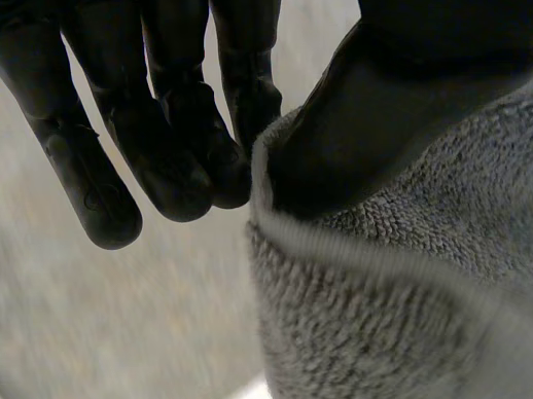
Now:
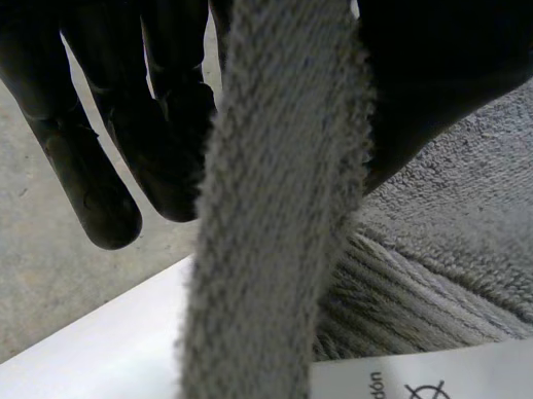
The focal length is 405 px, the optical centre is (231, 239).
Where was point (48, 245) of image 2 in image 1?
[223, 319]
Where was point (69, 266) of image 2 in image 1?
[238, 333]
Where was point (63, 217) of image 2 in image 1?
[230, 299]
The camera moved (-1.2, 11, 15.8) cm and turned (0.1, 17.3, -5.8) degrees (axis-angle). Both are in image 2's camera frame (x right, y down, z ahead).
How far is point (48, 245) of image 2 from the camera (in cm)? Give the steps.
Same point in image 1: (223, 319)
Lens distortion: small
Without the rotation = (223, 319) rotated by (-0.1, -17.3, 5.8) degrees = (87, 317)
Parallax in y = 317 - 245 = 72 px
Pixels from centre = 317 - 239 = 78 px
Depth = (focal length · move down - pixels from centre · move ahead) / parallax = (405 · 11 - 78 · 15.8) / 72 = (4455 - 1232.4) / 72 = 3222.6 / 72 = 44.8 cm
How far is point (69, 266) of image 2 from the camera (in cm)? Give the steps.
Same point in image 1: (238, 333)
Lens distortion: small
Without the rotation = (238, 333) rotated by (-0.1, -17.3, 5.8) degrees = (102, 332)
Parallax in y = 332 - 266 = 66 px
Pixels from centre = 332 - 239 = 93 px
Depth = (focal length · move down - pixels from centre · move ahead) / parallax = (405 · 11 - 93 · 15.8) / 66 = (4455 - 1469.4) / 66 = 2985.6 / 66 = 45.2 cm
